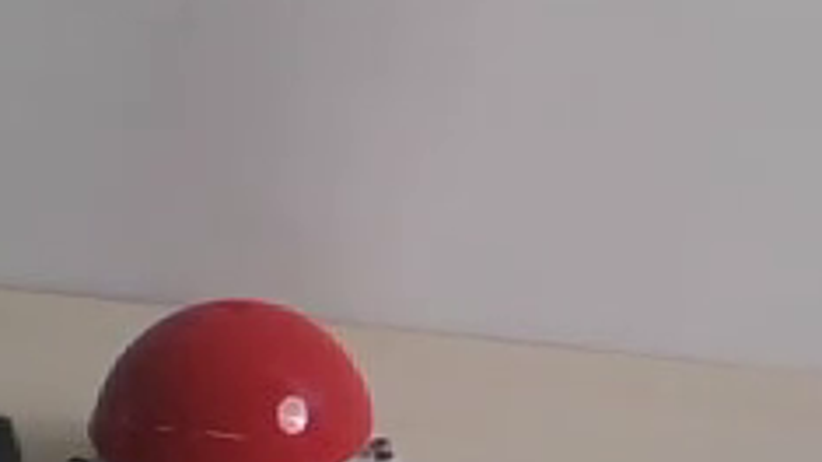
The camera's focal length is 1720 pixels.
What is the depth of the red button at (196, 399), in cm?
54.1
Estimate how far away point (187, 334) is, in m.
0.546
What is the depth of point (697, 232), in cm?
68.9
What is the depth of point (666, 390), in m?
0.676
